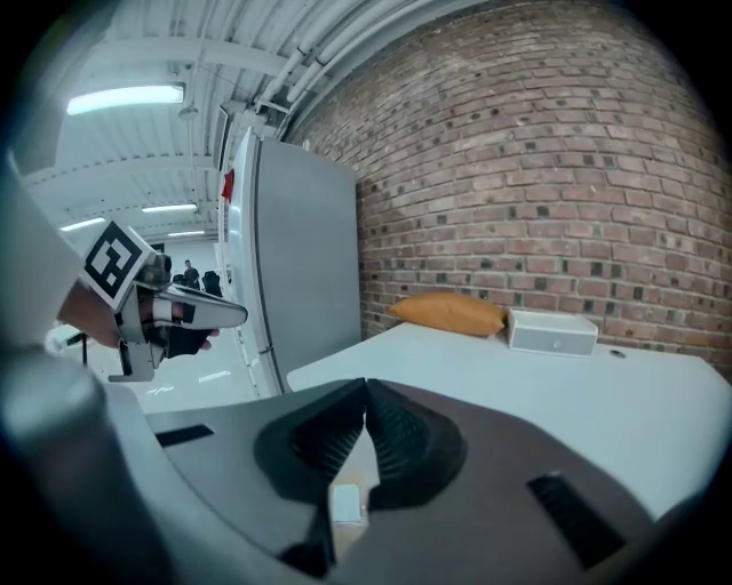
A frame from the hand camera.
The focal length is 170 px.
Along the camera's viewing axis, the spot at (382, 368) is 384 millimetres out.
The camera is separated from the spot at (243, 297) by 590 millimetres.
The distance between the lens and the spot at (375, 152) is 784 millimetres.
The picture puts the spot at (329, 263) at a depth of 778 millimetres.
